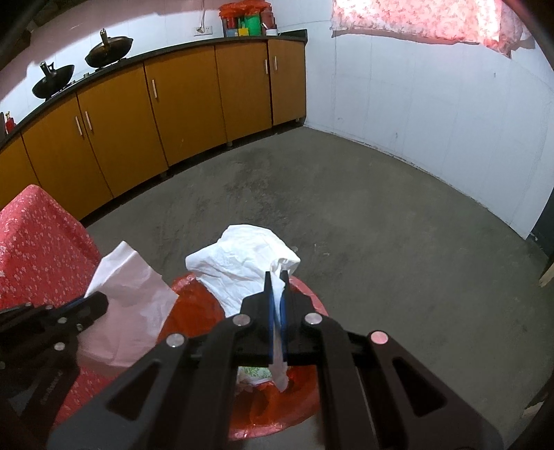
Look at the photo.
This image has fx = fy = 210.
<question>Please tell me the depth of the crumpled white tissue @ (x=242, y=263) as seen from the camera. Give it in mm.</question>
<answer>137 millimeters</answer>
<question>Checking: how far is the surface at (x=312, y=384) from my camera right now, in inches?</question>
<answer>8.4 inches</answer>
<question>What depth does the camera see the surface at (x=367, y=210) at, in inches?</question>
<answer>33.0 inches</answer>
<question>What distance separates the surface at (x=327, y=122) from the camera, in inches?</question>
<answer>58.3 inches</answer>
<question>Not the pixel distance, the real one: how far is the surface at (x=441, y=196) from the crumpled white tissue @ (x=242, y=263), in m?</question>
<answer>1.211 meters</answer>
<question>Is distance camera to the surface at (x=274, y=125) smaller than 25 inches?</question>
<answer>No</answer>
